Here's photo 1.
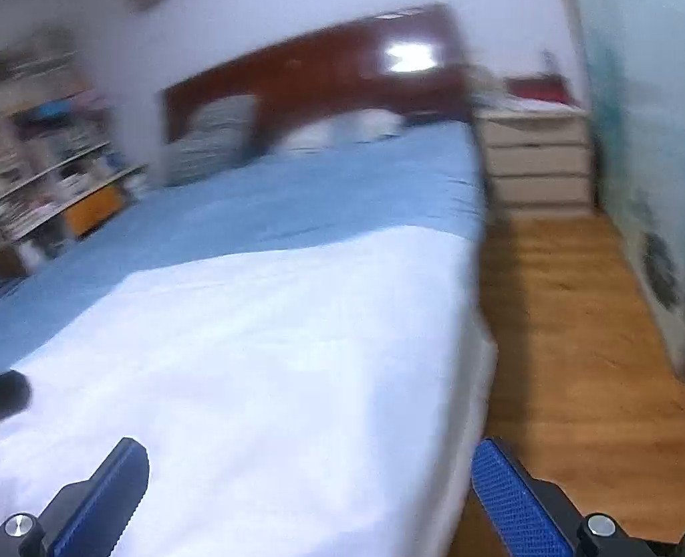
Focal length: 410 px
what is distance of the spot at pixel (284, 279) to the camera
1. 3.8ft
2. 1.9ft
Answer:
2
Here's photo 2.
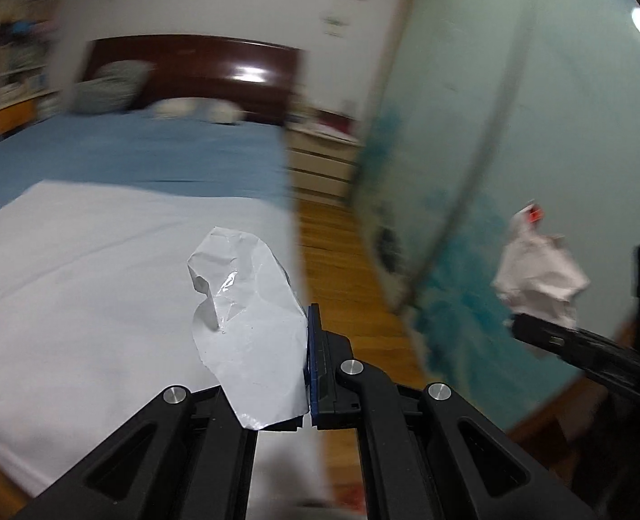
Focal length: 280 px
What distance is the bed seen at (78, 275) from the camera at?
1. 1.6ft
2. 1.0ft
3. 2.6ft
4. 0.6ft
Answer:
2
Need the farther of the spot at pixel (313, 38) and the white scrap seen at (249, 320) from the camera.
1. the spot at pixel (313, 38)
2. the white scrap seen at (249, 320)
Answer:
1
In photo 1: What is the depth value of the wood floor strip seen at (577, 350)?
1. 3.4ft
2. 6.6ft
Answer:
1
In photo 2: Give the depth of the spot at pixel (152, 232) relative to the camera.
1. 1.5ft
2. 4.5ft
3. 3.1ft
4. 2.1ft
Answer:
1
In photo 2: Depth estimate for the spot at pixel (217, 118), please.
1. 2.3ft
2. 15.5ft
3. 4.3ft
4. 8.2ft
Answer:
3
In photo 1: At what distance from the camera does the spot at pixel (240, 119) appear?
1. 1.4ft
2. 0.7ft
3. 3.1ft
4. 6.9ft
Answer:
4
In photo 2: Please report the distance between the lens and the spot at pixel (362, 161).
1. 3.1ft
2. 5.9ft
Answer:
2
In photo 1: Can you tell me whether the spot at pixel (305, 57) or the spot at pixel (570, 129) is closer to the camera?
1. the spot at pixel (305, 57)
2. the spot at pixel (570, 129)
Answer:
2
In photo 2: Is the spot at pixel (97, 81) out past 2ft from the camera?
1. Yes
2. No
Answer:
1
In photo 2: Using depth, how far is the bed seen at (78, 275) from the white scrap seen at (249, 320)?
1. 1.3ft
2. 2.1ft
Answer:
1
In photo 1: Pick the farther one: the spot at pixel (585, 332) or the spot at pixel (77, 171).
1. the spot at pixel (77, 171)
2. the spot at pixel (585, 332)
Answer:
1
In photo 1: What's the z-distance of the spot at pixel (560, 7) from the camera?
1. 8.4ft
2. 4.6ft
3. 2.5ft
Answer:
2
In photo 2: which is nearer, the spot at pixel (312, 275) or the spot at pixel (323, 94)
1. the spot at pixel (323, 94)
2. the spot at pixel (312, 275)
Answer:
2
